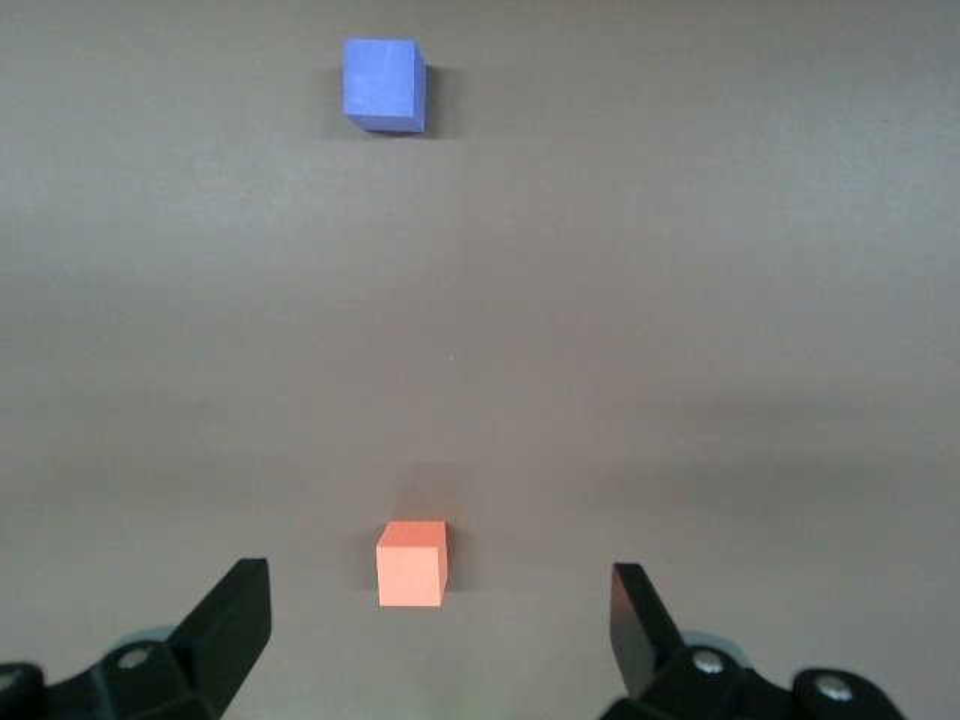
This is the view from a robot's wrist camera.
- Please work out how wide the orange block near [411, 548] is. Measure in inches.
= 2.6
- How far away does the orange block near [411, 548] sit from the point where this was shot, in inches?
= 22.0
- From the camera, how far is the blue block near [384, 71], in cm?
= 48.0
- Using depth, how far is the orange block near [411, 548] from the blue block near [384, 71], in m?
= 0.429
